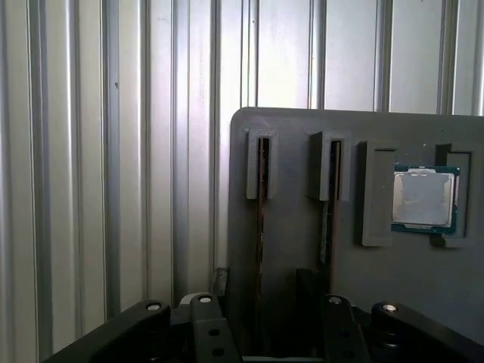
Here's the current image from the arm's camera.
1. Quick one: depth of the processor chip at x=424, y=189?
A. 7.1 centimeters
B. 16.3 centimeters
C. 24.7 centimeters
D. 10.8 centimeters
B
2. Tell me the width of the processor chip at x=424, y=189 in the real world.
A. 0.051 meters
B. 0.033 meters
B
